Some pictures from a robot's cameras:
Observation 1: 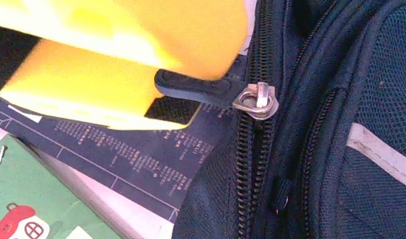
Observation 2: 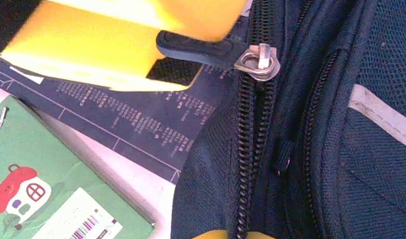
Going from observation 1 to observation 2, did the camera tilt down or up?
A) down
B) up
A
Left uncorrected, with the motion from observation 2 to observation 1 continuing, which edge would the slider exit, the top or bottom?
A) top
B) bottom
B
